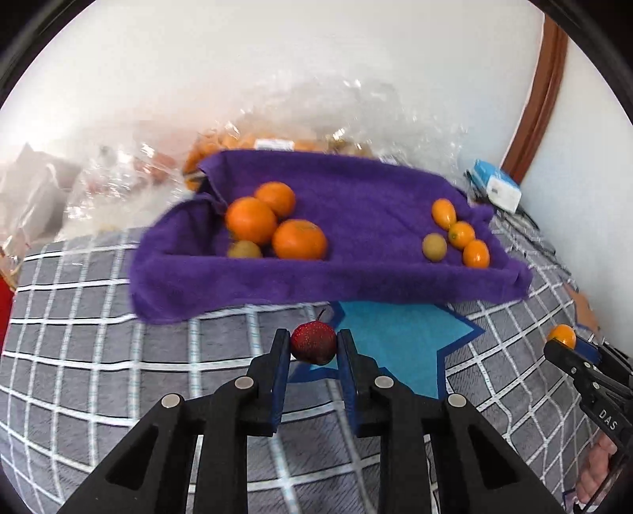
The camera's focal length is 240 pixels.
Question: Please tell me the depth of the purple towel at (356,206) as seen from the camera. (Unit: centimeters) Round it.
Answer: 27cm from the camera.

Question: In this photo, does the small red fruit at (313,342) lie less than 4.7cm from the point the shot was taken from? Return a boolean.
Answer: false

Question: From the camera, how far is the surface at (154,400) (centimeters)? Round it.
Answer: It's 11cm away.

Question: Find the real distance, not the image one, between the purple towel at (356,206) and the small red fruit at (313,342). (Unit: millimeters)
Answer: That's roughly 201mm.

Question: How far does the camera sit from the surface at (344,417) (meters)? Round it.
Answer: Approximately 0.13m.

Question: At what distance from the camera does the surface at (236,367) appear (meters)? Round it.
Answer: Maybe 0.14m.

